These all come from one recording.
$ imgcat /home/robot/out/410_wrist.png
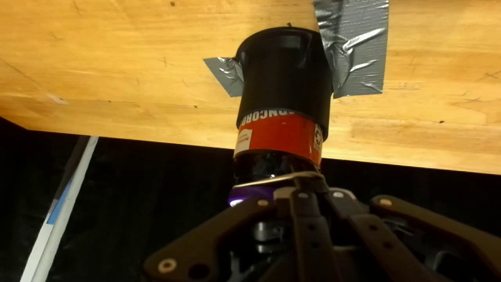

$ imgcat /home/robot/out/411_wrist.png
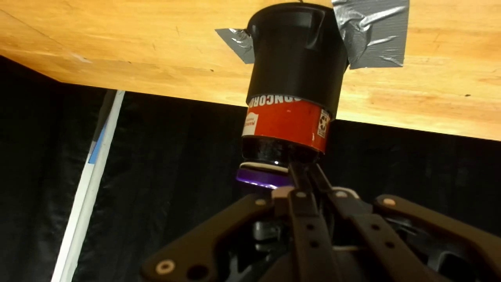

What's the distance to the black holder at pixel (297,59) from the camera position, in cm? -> About 22.3 cm from the camera.
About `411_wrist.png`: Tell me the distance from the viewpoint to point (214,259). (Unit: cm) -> Depth: 9.3 cm.
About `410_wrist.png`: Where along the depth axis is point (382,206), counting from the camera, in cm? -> It's 11.9 cm away.
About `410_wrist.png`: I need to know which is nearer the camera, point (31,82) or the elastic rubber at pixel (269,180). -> the elastic rubber at pixel (269,180)
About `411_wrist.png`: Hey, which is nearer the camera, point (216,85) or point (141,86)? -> Point (216,85), I think.
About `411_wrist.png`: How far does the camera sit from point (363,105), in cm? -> About 40.0 cm.
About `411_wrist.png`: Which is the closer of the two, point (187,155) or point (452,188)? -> Should be point (452,188).
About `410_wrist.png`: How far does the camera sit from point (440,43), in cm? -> Somewhere near 22.1 cm.
